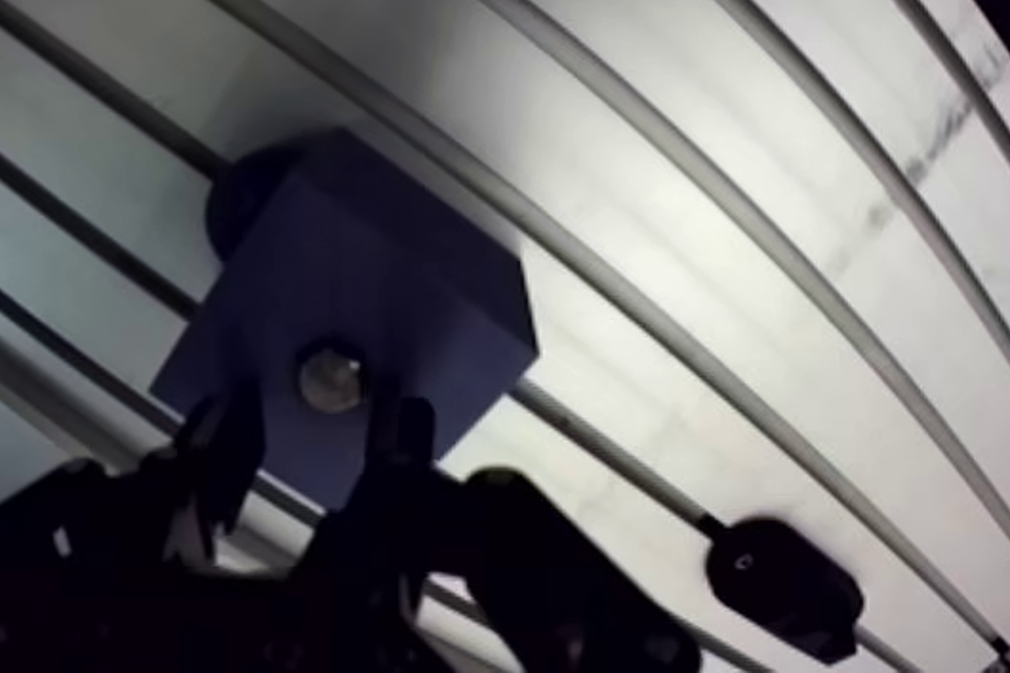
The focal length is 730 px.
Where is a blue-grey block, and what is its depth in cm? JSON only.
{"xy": [364, 267], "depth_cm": 17.0}
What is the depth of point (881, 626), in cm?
31.8
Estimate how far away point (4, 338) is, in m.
0.261
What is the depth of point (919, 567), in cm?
31.0
